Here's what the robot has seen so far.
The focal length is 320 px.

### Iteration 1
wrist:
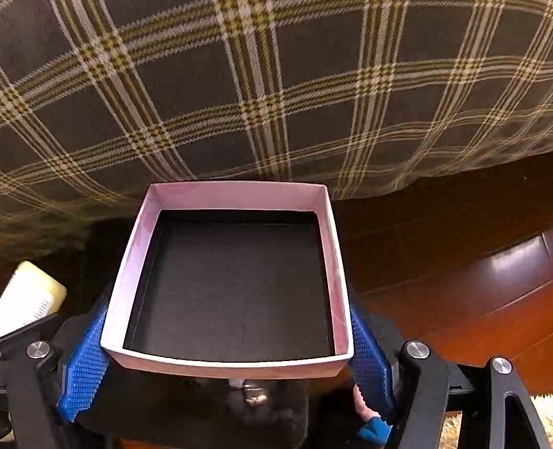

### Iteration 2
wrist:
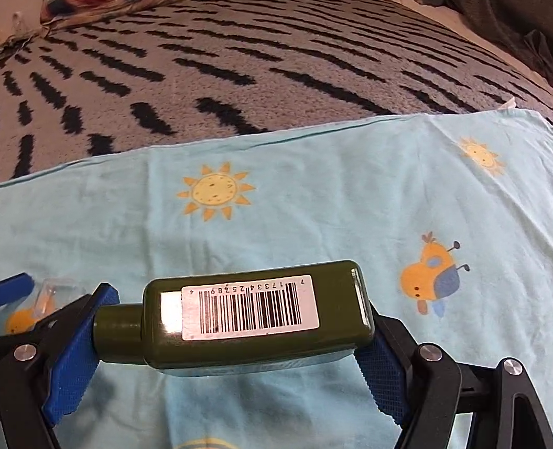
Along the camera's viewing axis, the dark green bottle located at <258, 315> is 3.2 inches out.
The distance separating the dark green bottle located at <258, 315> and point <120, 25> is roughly 42.8 inches.
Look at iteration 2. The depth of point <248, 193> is 10.2 inches.
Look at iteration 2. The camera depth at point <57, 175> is 11.2 inches.
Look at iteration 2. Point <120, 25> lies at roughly 31.6 inches from the camera.
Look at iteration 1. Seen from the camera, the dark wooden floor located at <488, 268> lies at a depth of 16.9 inches.
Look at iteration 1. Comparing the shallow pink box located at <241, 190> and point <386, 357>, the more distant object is the shallow pink box located at <241, 190>.
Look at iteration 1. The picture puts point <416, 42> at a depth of 3.2 inches.
